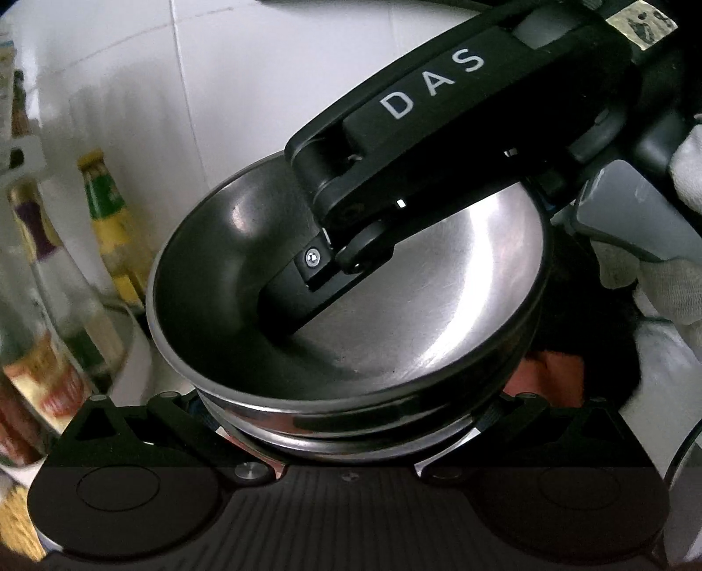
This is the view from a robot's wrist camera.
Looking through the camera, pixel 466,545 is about 0.04 m away.
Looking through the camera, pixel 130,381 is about 0.29 m away.
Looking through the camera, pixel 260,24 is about 0.33 m away.
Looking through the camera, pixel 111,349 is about 0.28 m away.
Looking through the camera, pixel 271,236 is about 0.14 m away.
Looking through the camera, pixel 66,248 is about 0.37 m away.
